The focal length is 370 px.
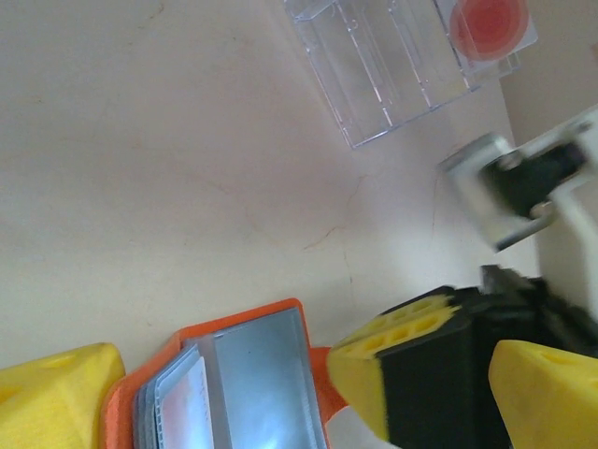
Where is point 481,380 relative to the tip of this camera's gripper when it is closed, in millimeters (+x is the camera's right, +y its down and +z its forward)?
(64, 21, 38)

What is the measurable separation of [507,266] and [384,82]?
0.297m

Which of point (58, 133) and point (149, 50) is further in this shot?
point (149, 50)

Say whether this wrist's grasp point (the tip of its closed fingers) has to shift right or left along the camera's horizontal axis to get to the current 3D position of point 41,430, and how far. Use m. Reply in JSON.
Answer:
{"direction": "left", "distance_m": 0.050}

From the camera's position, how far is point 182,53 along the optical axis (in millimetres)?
189

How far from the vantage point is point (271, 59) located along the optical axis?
0.233 metres

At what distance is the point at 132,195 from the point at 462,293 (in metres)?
0.156

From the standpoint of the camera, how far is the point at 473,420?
0.131 metres

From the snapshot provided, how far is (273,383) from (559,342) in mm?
120

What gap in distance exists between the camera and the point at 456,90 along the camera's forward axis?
26.7 centimetres

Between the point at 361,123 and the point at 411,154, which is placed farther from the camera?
the point at 411,154

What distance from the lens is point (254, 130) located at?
8.35 inches

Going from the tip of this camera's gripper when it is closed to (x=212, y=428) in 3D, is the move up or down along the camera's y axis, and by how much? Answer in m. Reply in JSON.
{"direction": "down", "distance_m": 0.050}

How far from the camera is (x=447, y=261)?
0.339m

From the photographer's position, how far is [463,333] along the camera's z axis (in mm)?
129

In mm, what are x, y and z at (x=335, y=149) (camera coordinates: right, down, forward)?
(26, -53, 259)

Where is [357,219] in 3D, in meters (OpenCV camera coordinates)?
(0.041, -0.003, 0.260)

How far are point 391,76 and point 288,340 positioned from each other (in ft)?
0.668

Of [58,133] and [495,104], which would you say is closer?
[58,133]

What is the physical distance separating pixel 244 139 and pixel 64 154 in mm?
90

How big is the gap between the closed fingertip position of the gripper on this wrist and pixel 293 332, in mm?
102

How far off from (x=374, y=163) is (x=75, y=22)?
20.8 centimetres

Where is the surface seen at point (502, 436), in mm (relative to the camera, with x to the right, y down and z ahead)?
(73, 76, 131)

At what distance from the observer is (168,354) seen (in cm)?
15.3

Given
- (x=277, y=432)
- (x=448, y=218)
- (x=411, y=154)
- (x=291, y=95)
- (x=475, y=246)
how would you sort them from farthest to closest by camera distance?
(x=475, y=246) > (x=448, y=218) > (x=411, y=154) > (x=291, y=95) > (x=277, y=432)

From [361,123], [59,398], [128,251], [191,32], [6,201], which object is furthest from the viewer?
[361,123]

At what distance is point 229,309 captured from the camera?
179 millimetres
